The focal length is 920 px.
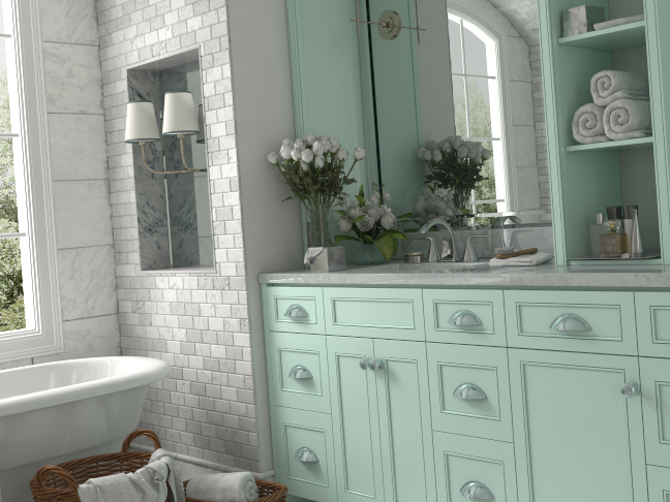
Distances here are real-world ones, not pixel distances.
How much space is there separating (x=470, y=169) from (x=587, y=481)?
5.51 ft

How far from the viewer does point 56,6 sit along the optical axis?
504 cm

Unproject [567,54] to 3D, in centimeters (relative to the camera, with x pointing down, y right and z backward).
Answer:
(-76, 90, -346)

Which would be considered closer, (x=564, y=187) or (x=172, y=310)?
(x=564, y=187)

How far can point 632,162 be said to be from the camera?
3.66 metres

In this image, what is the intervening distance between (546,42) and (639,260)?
2.95 feet

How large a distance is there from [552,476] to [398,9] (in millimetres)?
2458

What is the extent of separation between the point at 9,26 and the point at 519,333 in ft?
10.6

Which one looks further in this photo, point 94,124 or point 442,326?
point 94,124

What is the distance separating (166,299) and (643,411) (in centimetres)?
272

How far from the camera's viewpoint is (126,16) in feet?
16.3

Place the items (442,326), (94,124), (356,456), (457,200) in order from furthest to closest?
1. (94,124)
2. (457,200)
3. (356,456)
4. (442,326)

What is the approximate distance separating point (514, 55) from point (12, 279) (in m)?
7.48

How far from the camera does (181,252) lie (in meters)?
5.08

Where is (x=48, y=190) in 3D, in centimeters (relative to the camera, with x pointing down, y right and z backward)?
(-32, -151, -499)

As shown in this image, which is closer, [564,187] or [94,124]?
[564,187]

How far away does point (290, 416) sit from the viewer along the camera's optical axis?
430 centimetres

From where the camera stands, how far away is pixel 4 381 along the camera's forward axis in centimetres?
455

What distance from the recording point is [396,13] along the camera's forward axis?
457 centimetres

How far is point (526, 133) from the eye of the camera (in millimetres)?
4036

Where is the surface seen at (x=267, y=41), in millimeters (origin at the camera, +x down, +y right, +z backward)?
(-1018, -328, -4451)

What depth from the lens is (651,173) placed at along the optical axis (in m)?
3.60

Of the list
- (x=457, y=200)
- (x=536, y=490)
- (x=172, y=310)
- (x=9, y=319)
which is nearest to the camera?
(x=536, y=490)
